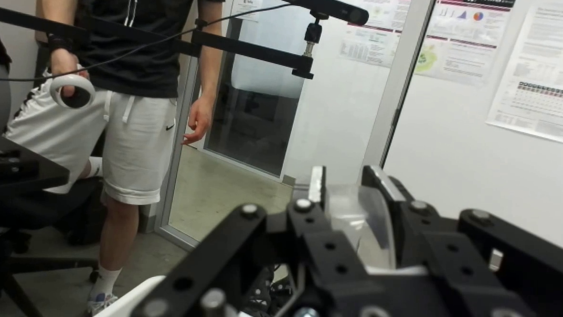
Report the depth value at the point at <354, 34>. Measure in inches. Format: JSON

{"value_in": 96.9}

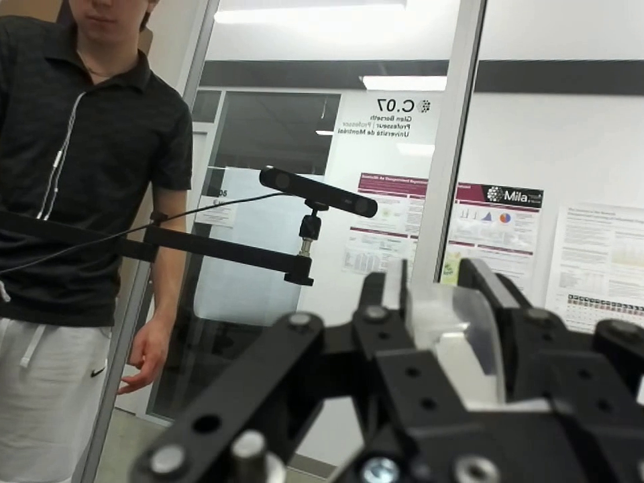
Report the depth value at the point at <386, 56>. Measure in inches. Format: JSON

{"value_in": 107.9}

